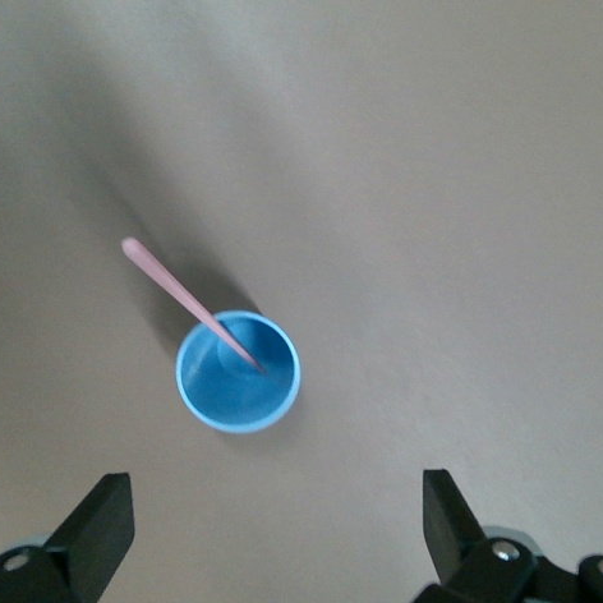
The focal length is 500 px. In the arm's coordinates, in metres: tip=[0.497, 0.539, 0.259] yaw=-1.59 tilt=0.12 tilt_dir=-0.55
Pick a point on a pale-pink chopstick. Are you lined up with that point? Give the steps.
Pale-pink chopstick: pixel (174, 286)
Where the gripper would land: (278, 368)
Error right in the image ≈ -0.064 m
Error up in the image ≈ 0.066 m
Image right, in the arm's axes = (cos(yaw), sin(yaw)) = (cos(-1.59), sin(-1.59)) = (-0.019, -1.000)
Image up, in the arm's axes = (-sin(yaw), cos(yaw)) = (1.000, -0.019)
Move = error right * image right + error up * image up = -0.064 * (-0.019, -1.000) + 0.066 * (1.000, -0.019) = (0.067, 0.063) m
Goal = tip + move = (0.497, 0.539) + (0.067, 0.063) = (0.564, 0.602) m
Length of the move = sqrt(0.067^2 + 0.063^2) = 0.092 m
Lined up (within 0.02 m)? 0.092 >= 0.02, so no
